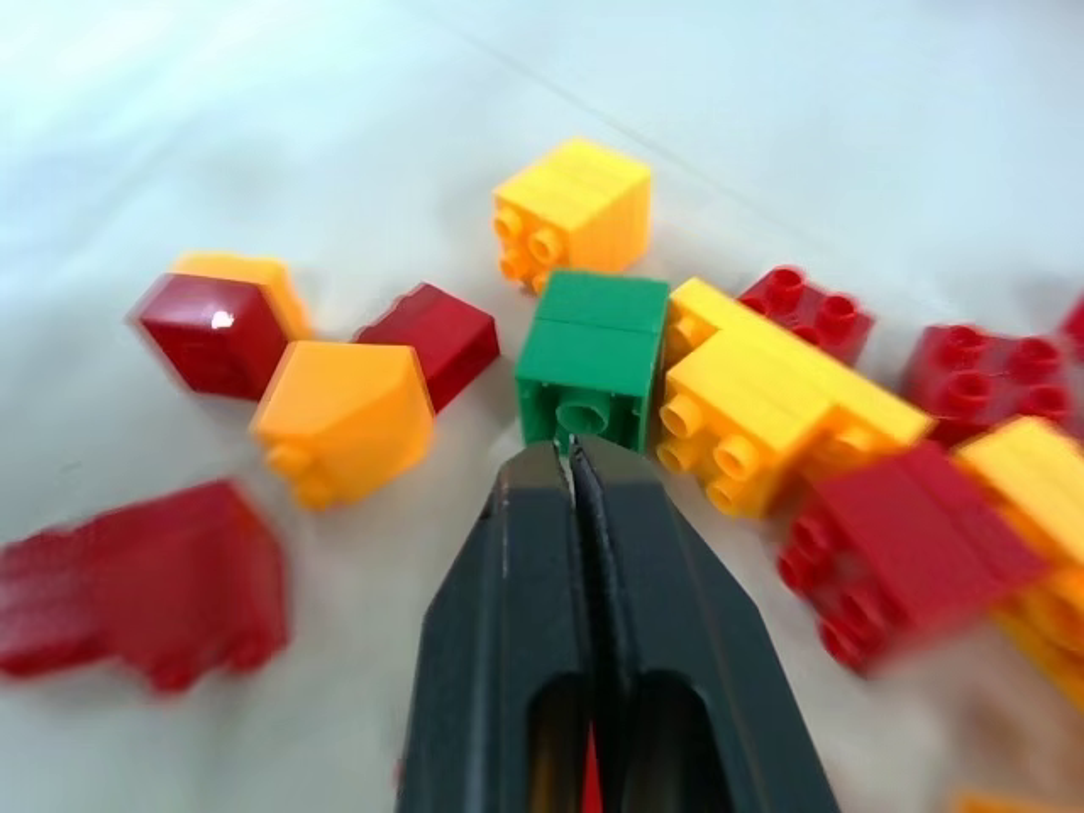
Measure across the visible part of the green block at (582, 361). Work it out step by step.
Actual span ≈ 3.0 cm
Edge pixels: (522, 352), (656, 374)
Span in the image = √((656 - 522)² + (374 - 352)²) = 136 px
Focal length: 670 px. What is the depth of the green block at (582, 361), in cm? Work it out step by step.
Depth = focal length · actual span / span in the image = 670 · 3.0 / 136 = 14.8 cm
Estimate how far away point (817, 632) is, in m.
0.135
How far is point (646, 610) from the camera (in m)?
0.061
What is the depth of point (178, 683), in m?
0.125
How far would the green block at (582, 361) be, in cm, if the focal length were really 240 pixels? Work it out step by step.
Depth = focal length · actual span / span in the image = 240 · 3.0 / 136 = 5.3 cm
